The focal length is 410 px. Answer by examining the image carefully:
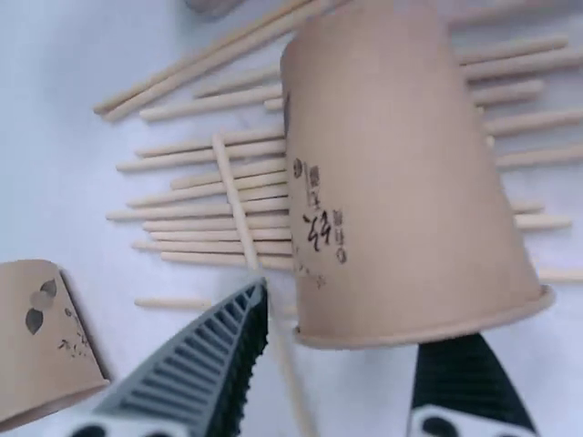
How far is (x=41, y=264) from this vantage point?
25.5 centimetres

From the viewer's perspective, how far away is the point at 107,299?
255mm

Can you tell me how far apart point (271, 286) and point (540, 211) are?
0.114 meters

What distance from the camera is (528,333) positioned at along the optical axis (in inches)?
5.76

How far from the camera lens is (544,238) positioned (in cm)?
14.1

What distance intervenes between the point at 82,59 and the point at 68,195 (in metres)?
0.083

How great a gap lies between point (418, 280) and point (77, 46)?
24.4cm

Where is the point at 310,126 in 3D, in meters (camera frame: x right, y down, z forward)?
(0.005, -0.026, 0.115)

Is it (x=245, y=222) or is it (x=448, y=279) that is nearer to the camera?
(x=448, y=279)

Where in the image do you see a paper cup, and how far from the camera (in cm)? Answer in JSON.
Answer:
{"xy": [401, 181], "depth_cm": 9.7}

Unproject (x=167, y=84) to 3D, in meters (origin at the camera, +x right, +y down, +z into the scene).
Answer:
(-0.064, -0.069, 0.210)

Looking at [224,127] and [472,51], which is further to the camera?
[224,127]

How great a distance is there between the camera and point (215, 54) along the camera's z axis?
0.634 feet

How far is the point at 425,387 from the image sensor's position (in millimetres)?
86

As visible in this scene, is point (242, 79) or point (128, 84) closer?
point (242, 79)

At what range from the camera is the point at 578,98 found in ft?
0.428

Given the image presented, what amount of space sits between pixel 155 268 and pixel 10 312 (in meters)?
0.083

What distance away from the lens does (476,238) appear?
9.8 centimetres
